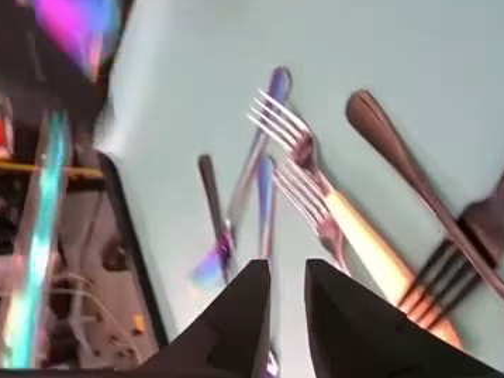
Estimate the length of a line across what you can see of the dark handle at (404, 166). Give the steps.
Physical span: about 11.9 cm
Edge pixels: (351, 96), (488, 279)
Span in the image = sqrt((488 - 351)^2 + (279 - 96)^2) = 229 px
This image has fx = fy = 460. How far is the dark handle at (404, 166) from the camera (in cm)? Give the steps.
Distance = focal length * physical span / span in the image = 460 * 11.9 / 229 = 23.9 cm
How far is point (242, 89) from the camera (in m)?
0.353
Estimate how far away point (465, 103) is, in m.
0.203
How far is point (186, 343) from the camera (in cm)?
6.6
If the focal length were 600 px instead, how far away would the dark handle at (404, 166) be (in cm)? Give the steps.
Distance = focal length * physical span / span in the image = 600 * 11.9 / 229 = 31.2 cm
